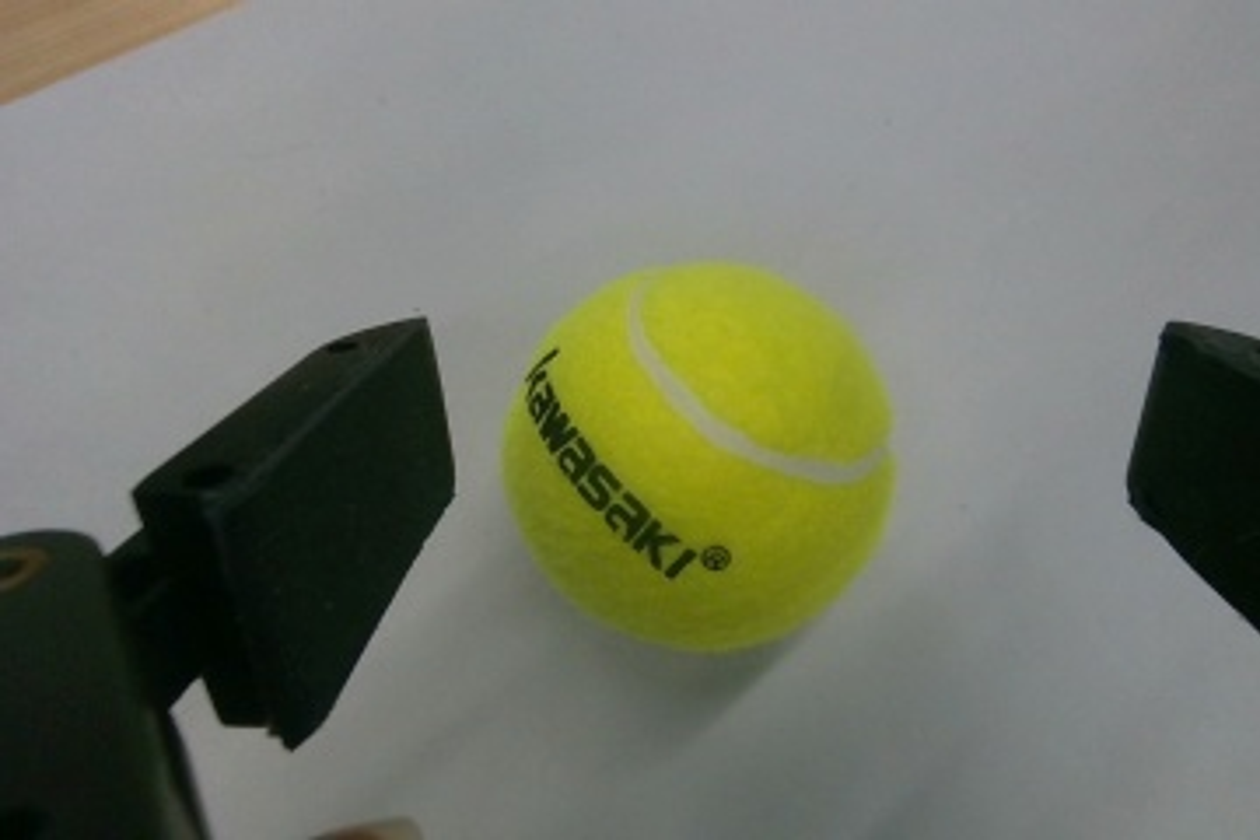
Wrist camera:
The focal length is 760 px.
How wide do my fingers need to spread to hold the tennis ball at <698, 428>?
6.0 centimeters
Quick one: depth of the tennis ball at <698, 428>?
10.3 centimeters
